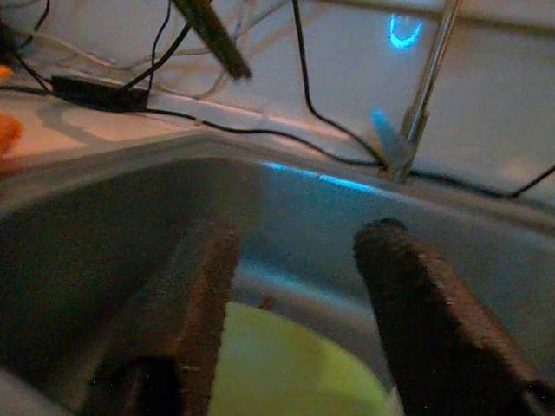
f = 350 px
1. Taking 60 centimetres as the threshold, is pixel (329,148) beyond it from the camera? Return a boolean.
false
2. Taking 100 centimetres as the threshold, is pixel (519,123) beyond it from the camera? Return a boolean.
false
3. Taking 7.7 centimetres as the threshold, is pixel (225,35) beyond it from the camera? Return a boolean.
true
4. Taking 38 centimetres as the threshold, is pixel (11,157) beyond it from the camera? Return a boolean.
false
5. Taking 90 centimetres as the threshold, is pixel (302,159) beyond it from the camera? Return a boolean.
false
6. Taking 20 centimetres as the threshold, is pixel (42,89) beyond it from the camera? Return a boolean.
true
